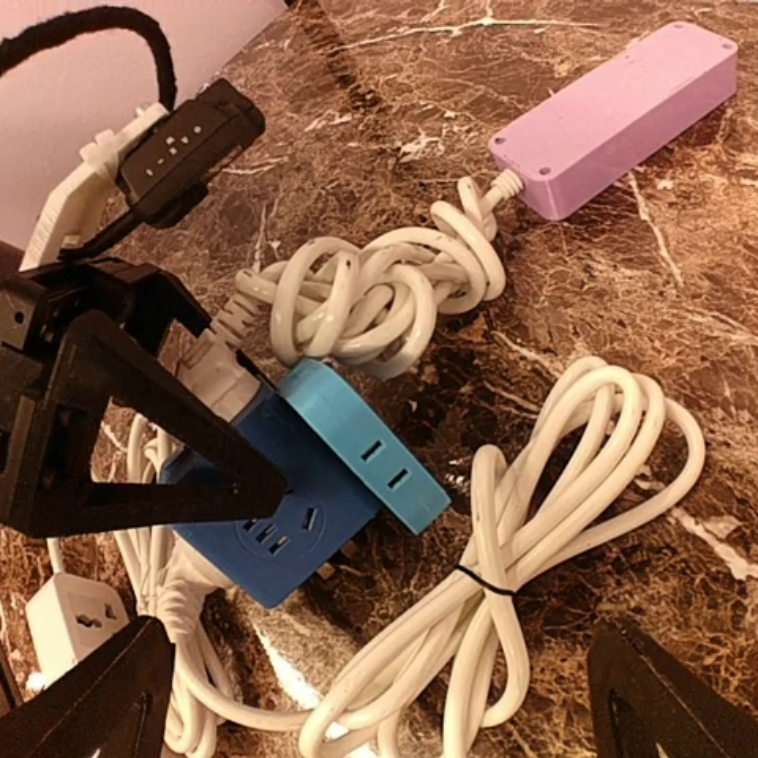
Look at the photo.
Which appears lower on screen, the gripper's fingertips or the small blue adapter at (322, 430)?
The gripper's fingertips are lower in the frame.
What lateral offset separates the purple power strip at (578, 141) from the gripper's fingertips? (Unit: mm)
Probably 96 mm to the right.
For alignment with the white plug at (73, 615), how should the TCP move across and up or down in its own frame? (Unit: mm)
Go 153 mm to the left and 116 mm down.
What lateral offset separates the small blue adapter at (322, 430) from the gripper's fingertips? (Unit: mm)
Probably 16 mm to the left.
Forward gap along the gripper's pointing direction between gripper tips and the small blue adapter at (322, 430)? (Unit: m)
Approximately 0.073 m.
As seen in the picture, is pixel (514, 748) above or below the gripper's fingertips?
Pixel (514, 748) appears below the gripper's fingertips in the picture.
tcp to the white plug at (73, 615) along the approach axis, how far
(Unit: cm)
8.9 cm more.
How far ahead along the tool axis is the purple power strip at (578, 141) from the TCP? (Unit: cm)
Something like 19.5 cm.
